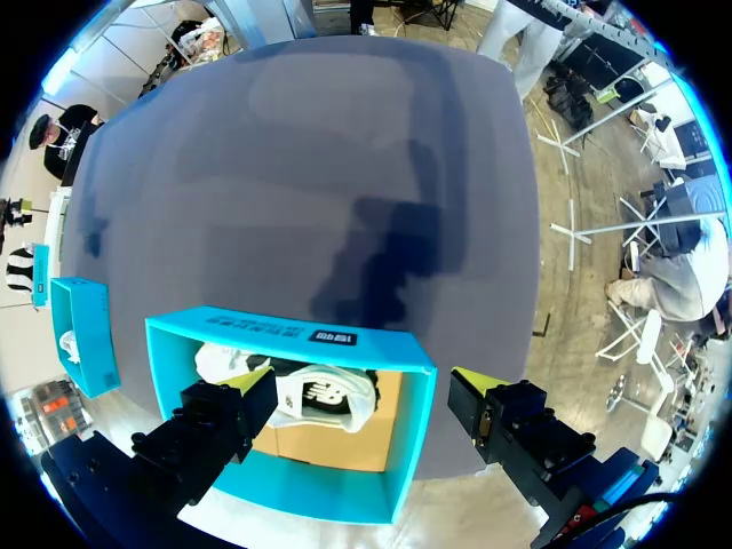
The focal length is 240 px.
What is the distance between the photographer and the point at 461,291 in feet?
1.173

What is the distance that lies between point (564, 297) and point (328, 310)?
4.957 ft

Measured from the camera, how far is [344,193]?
35.7 centimetres

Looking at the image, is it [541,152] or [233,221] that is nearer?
[233,221]

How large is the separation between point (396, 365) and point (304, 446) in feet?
0.990

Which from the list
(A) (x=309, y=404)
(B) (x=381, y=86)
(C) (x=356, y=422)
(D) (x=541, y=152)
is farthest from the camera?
(D) (x=541, y=152)

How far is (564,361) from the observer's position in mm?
1143

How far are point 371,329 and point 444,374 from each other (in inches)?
5.75

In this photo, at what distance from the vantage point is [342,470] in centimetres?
35.8

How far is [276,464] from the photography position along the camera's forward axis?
33.9cm

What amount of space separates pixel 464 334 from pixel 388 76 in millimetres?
501

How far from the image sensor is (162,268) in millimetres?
365

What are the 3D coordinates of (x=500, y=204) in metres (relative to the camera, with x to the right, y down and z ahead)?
(0.233, -0.130, 0.353)

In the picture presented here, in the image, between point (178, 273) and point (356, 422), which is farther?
point (178, 273)

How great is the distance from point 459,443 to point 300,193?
1.748 feet

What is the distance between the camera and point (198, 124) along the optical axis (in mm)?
356

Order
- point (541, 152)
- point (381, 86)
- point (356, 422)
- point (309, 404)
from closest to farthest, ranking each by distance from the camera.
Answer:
point (356, 422), point (309, 404), point (381, 86), point (541, 152)

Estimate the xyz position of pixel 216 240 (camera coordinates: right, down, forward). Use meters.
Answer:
(-0.257, -0.069, 0.362)

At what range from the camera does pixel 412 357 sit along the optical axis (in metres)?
0.245

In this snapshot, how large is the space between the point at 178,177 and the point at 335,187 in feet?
1.142

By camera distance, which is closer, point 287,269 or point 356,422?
point 356,422

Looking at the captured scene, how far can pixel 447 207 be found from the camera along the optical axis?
0.355 m

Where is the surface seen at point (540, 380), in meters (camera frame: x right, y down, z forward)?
(1.126, 0.640, 1.147)
